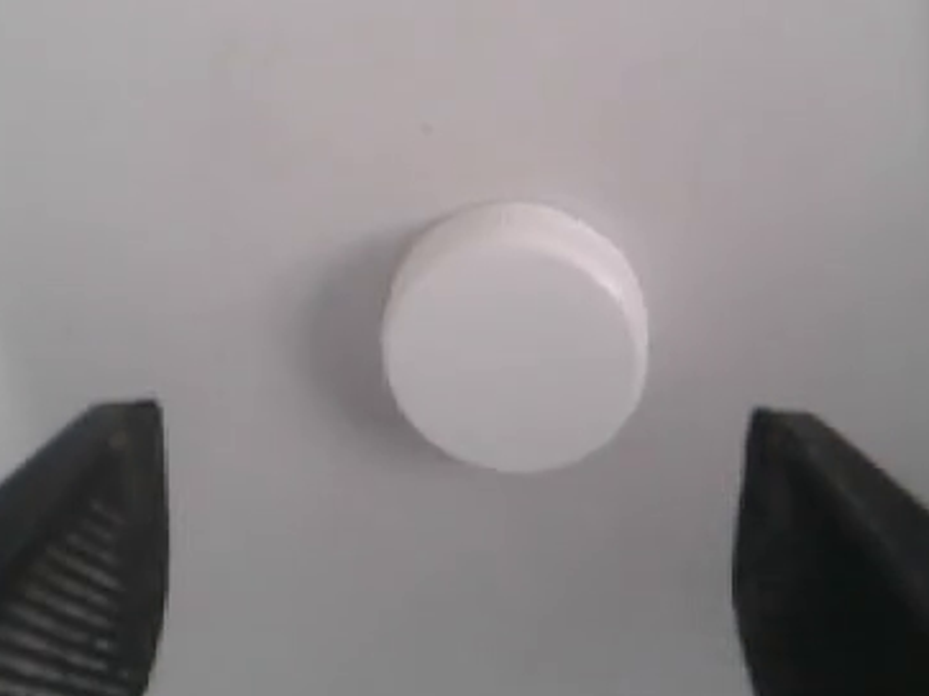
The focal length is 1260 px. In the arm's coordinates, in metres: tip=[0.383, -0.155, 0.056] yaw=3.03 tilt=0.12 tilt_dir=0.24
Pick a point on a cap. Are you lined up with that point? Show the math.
Cap: pixel (518, 336)
Spot straight below the gripper: (514, 212)
Offset right in the image ~ 0.002 m
Offset up in the image ~ -0.017 m
Image right, in the arm's axes = (cos(yaw), sin(yaw)) = (cos(3.03), sin(3.03)) = (-0.994, 0.111)
Image up, in the arm's axes = (-sin(yaw), cos(yaw)) = (-0.111, -0.994)
Move = offset right * image right + offset up * image up = 0.002 * (-0.994, 0.111) + (-0.017) * (-0.111, -0.994) = (0.000, 0.017) m
New position = tip + move = (0.383, -0.155) + (0.000, 0.017) = (0.383, -0.138) m
Distance to move = sqrt(0.000**2 + 0.017**2) = 0.017 m
Lined up (within 0.02 m)? 0.017 < 0.02, so yes
